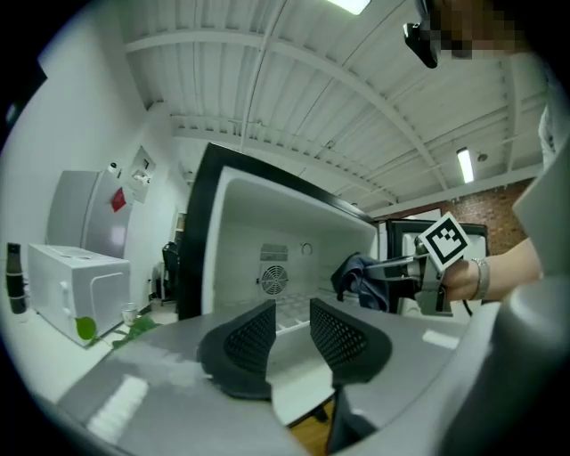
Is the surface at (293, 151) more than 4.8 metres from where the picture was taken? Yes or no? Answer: no
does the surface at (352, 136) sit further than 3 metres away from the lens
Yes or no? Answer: no
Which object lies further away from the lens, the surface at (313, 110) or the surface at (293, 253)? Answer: surface at (313, 110)
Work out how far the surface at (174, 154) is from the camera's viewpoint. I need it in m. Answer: 1.84
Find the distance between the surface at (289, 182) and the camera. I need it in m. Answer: 0.16
